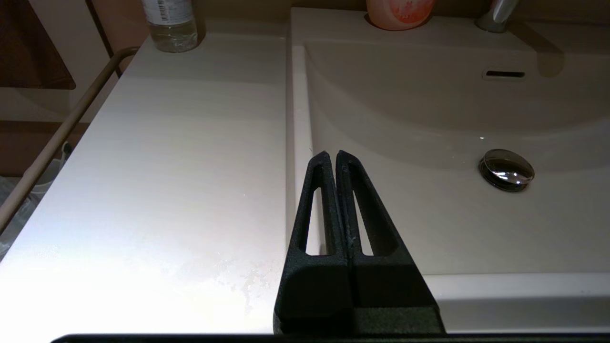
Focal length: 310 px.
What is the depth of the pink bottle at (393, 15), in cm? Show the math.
Actual span ~ 8.7 cm
Edges: (369, 15), (428, 15)
Span in pixels = 428 - 369 = 59 px
Depth = focal length * actual span / span in pixels = 310 * 8.7 / 59 = 45.7 cm
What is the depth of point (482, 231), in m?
0.367
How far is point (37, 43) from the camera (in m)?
0.503
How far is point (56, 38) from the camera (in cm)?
51.1
